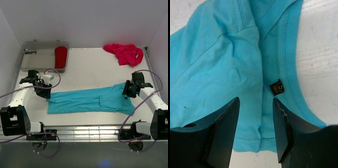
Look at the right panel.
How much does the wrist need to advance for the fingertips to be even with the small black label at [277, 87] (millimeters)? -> 30 millimeters.
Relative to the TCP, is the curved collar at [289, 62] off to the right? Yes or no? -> Yes.
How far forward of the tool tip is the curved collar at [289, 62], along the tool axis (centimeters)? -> 4.7 centimeters.
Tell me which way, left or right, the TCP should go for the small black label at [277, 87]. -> Right.
